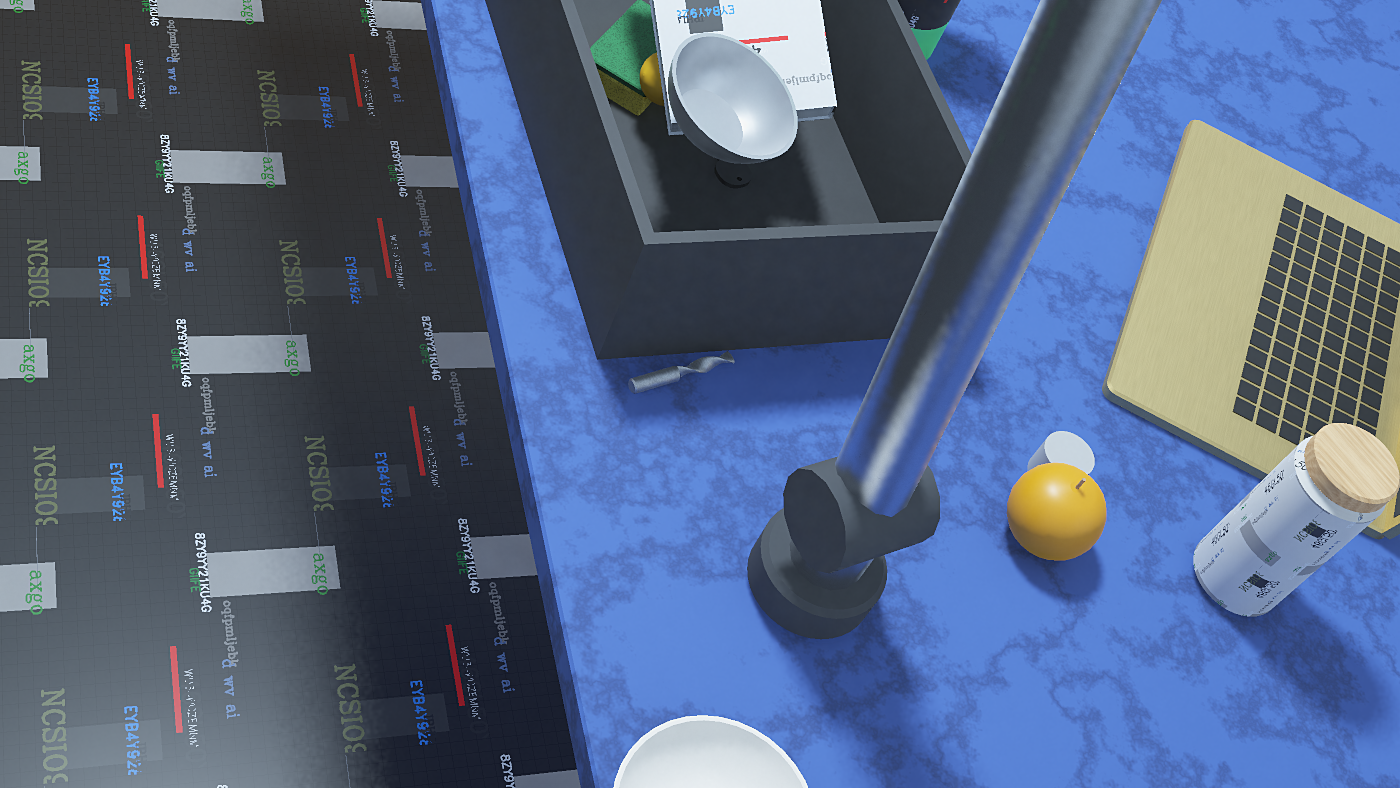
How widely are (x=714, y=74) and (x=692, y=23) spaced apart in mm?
45

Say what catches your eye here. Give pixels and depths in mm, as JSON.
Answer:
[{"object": "bowl", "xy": [730, 100], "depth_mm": 1190}]

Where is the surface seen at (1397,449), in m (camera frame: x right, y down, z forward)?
(0.523, 0.042, 1.287)

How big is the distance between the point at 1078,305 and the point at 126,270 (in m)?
1.320

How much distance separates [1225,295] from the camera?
4.374 ft

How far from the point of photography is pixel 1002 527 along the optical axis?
115.1cm

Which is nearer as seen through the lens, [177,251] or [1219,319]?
[1219,319]

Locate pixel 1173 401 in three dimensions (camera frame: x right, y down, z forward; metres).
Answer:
(0.344, 0.005, 1.250)

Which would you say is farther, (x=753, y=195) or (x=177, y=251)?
(x=177, y=251)

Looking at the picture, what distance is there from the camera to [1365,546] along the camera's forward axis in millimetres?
1238

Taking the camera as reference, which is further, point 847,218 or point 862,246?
point 847,218

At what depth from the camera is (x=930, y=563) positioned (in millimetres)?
1116

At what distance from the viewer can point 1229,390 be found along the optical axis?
4.178 ft

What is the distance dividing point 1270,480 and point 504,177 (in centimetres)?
55.3

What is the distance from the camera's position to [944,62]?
1417mm

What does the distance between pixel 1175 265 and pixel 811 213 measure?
298 mm

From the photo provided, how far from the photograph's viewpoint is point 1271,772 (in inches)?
43.27

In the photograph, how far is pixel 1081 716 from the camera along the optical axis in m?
1.082
